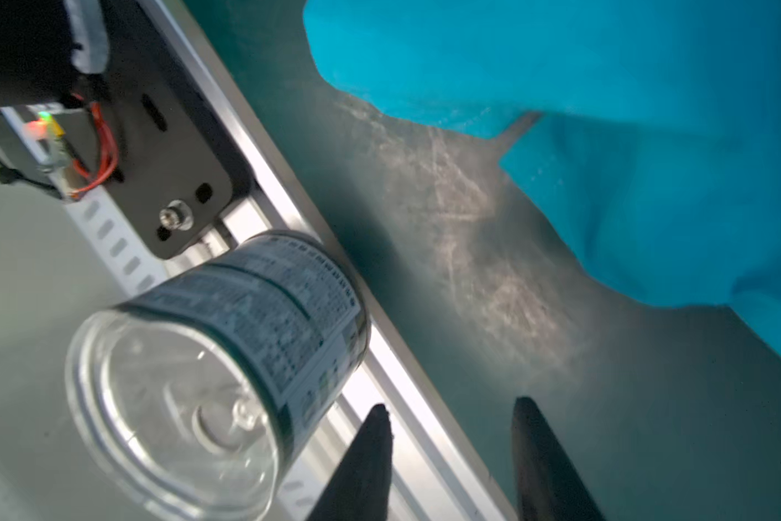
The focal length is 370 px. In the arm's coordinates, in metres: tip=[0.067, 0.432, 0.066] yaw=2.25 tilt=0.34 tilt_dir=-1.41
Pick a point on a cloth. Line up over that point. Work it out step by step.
Cloth: at (738, 50)
Where the gripper would land: (480, 314)
Offset right in the picture ≈ 0.064 m
Offset up in the picture ≈ 0.086 m
Picture right, in the arm's axes = (cos(yaw), sin(yaw)) = (cos(2.25), sin(2.25)) = (-0.628, 0.778)
Picture up, in the arm's axes = (-sin(yaw), cos(yaw)) = (-0.778, -0.628)
Move = offset right * picture right + offset up * picture up = 0.064 * (-0.628, 0.778) + 0.086 * (-0.778, -0.628) = (-0.107, -0.004) m
Target = tip + move = (0.067, 0.432) + (-0.107, -0.004) = (-0.040, 0.428) m
Distance to move = sqrt((-0.107)^2 + (-0.004)^2) = 0.107 m
Lined up already (within 0.02 m)? 0.107 >= 0.02, so no
